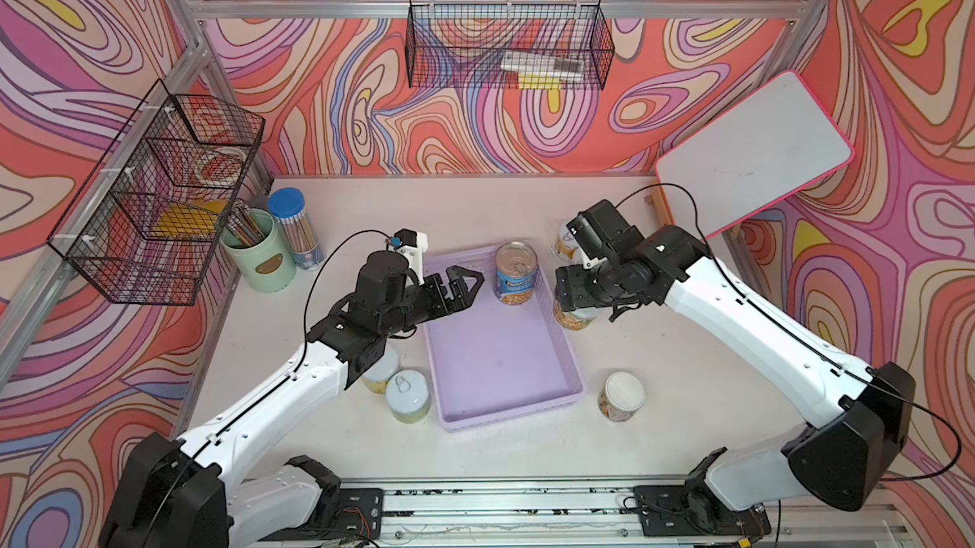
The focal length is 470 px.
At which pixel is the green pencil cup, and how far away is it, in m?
(252, 241), 0.938 m
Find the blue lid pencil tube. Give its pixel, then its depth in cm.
(288, 206), 90.6 cm
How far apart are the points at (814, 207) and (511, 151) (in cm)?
65.4
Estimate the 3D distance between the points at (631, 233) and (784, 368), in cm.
21.6
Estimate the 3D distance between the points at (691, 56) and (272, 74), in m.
0.91
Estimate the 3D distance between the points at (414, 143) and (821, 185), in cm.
86.8
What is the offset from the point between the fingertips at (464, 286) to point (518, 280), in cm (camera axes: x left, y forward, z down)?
-10.4, 11.0, 0.3
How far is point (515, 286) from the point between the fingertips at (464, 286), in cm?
15.7
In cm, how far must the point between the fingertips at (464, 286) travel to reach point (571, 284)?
19.3
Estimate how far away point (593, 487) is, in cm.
78.8
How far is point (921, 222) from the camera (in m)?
0.70
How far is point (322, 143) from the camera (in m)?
1.18
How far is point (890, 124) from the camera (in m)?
0.75
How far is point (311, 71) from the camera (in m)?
1.03
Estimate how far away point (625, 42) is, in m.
0.99
